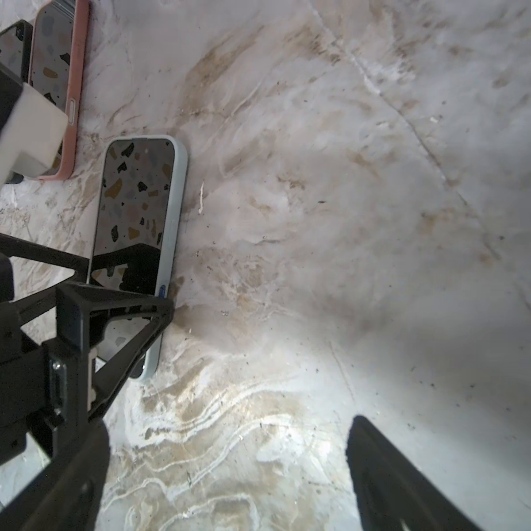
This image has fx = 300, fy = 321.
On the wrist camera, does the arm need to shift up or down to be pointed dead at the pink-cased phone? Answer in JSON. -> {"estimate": "up"}
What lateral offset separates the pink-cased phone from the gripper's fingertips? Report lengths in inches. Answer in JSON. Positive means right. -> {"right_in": -6.4}
